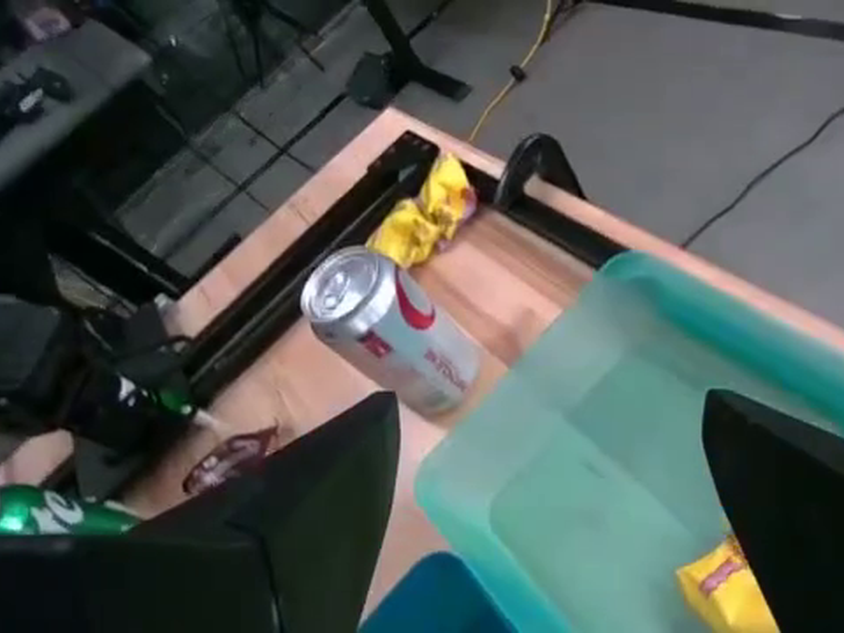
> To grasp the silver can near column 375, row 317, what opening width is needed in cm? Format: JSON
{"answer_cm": 6.1}
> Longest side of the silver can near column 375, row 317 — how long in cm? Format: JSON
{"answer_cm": 12.6}
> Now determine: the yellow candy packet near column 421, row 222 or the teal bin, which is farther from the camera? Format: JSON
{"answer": "yellow candy packet"}
